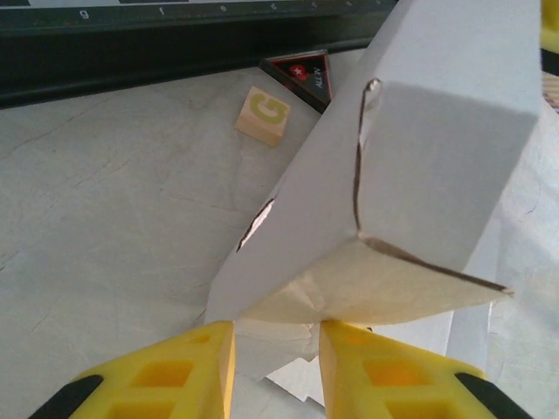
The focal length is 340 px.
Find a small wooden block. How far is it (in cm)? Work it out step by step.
Pixel: (263, 118)
Edge pixels: (243, 107), (284, 127)
Size in the image = √((284 − 243)² + (127 − 107)²) = 46 px
Actual size ≈ 2.9 cm
Depth = focal length × actual size / size in the image = 340 × 2.9 / 46 = 21.4 cm
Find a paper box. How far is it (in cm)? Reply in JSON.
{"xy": [379, 209], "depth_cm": 5.6}
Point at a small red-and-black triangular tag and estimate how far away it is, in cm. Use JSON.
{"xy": [303, 73], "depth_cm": 26.3}
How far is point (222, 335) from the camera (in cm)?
8.0
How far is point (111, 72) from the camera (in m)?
0.19
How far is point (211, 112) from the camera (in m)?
0.22
